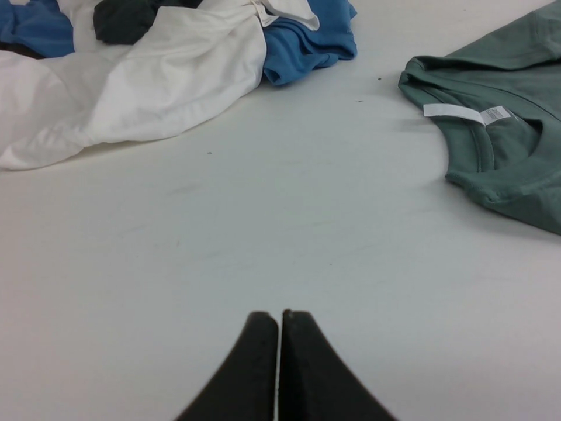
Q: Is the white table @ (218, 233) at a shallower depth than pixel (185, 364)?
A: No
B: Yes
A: A
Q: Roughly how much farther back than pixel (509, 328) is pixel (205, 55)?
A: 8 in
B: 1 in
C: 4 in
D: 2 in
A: A
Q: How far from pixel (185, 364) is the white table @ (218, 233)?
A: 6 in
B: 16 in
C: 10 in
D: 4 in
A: D
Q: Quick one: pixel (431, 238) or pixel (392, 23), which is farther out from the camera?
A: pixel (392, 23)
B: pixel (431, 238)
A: A
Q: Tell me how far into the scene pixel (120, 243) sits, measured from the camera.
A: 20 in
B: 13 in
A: B
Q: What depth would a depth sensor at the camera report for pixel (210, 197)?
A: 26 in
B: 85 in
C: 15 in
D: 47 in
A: C
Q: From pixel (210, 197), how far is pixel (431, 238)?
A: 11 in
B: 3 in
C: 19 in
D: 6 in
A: D
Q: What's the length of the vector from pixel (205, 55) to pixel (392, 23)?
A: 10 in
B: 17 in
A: A
